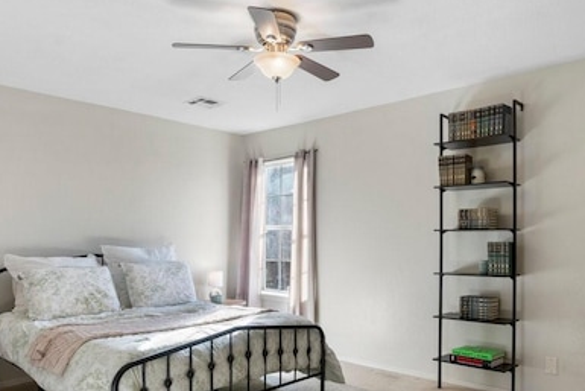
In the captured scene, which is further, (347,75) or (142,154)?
(142,154)

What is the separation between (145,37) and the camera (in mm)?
3274

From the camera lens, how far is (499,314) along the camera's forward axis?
367 cm

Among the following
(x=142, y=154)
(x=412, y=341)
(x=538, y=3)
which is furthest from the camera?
(x=142, y=154)

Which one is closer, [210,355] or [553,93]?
[210,355]

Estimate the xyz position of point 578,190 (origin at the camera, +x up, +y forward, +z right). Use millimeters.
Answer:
(32, 3383, 2018)

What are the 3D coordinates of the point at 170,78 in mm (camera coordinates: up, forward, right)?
(897, 4064, -933)

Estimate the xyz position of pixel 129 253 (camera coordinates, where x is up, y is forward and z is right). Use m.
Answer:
(-0.54, 4.65, -1.48)

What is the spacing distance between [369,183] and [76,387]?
118 inches

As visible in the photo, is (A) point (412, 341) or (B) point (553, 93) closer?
(B) point (553, 93)

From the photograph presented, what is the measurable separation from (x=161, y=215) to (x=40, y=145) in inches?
50.7

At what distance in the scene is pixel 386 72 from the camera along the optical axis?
3.77 metres

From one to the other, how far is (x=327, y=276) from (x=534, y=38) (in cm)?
286

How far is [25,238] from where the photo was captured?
4357mm

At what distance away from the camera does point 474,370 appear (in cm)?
383

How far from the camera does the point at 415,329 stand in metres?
4.25

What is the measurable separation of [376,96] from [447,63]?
922mm

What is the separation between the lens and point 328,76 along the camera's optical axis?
310cm

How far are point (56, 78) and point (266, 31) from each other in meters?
2.25

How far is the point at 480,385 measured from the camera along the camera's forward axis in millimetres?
3776

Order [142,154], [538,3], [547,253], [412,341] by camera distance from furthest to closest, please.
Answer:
[142,154] > [412,341] > [547,253] > [538,3]

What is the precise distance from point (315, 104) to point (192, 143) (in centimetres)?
162

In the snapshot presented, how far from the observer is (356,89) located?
418 cm
